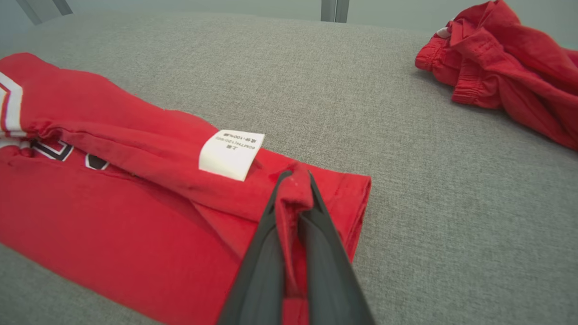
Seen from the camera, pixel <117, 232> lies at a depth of 145 mm.
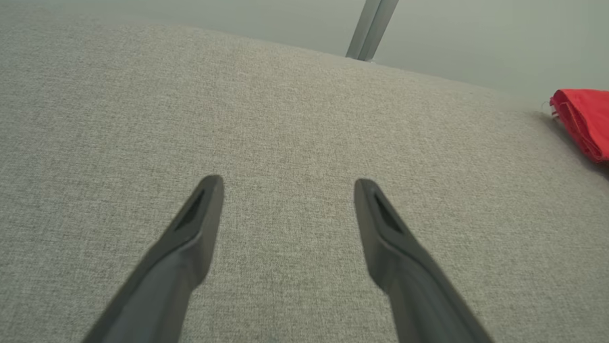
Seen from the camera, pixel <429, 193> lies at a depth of 269 mm.
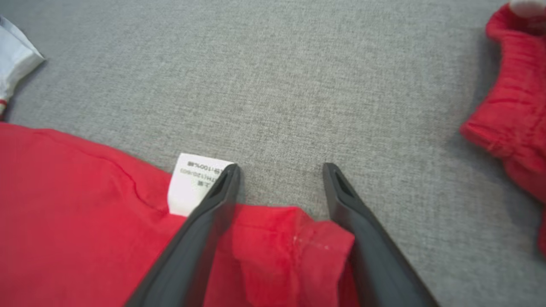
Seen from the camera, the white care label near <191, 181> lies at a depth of 100 mm.
